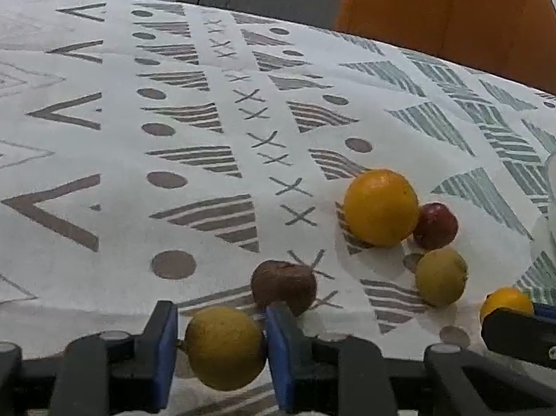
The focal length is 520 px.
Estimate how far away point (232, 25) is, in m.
0.453
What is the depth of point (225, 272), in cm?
22.2
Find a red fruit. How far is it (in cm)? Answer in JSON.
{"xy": [438, 226], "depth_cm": 25.7}
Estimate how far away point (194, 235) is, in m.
0.231
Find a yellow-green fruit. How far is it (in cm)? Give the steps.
Location: (224, 343)
Edge pixels: (189, 361), (262, 332)
Apparent size = sqrt((262 - 189)^2 + (361 - 332)^2) = 79 px
Physical size: about 2.1 cm
Distance = focal length * physical size / apparent size = 520 * 2.1 / 79 = 13.8 cm
